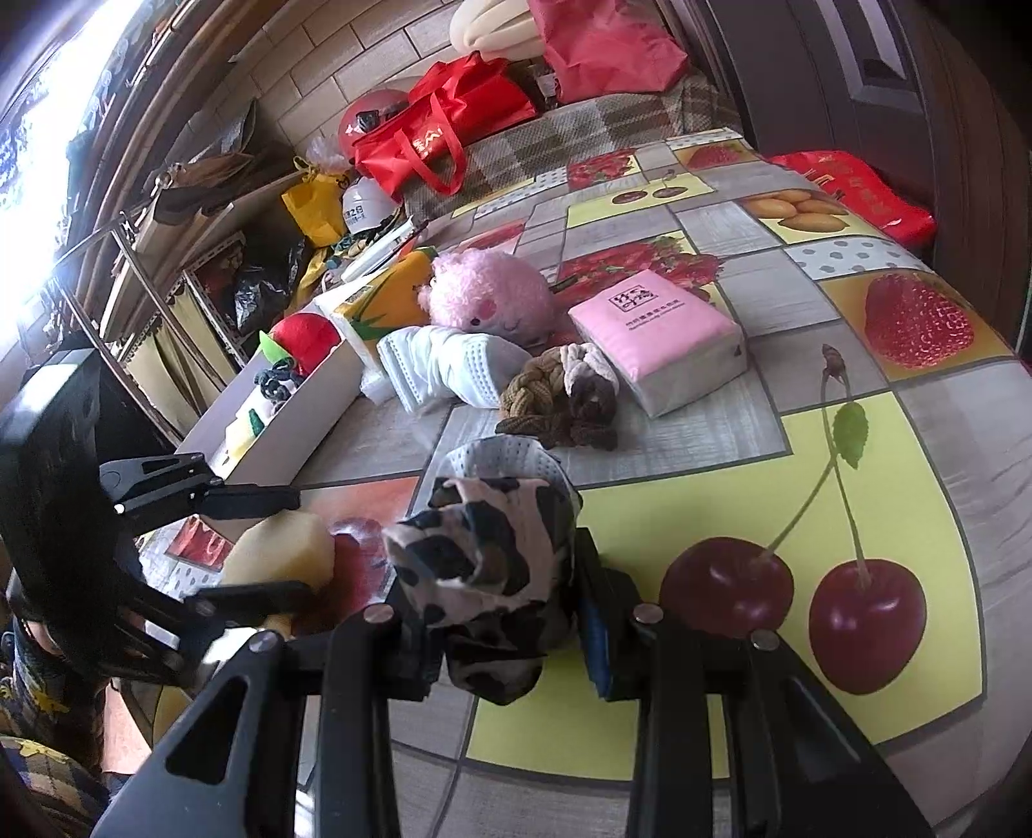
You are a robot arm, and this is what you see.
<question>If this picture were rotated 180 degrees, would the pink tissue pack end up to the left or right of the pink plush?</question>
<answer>Left.</answer>
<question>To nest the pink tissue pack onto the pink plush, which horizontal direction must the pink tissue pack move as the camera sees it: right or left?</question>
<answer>Left.</answer>
